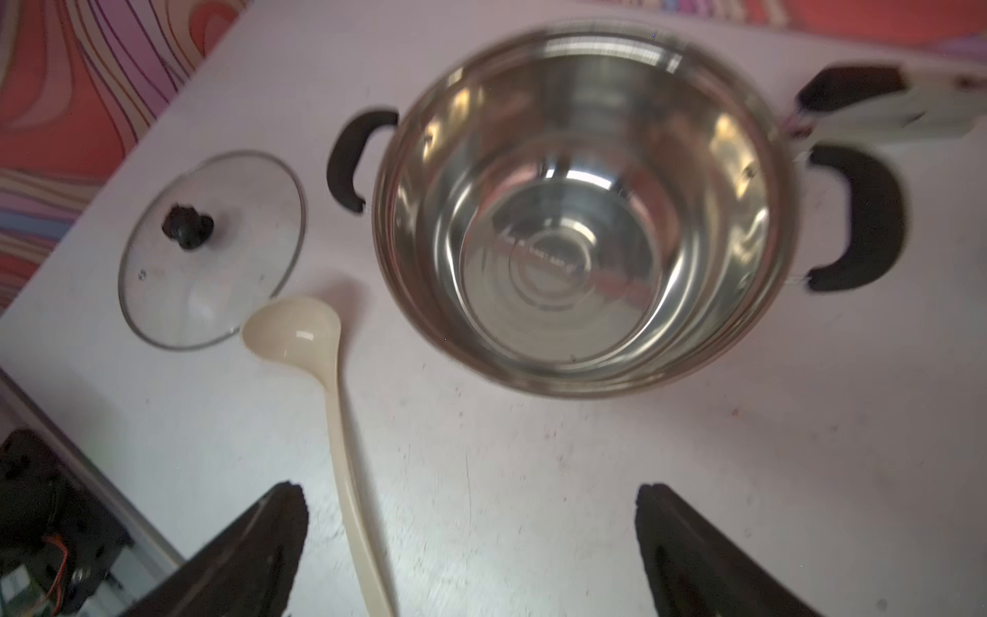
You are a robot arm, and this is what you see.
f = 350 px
the shiny steel pot est. width: 10.0 inches.
the shiny steel pot near (587,196) distance from the spoon near (293,330): 12.8 inches.
depth at the black pot handle near (875,247): 6.9 inches.
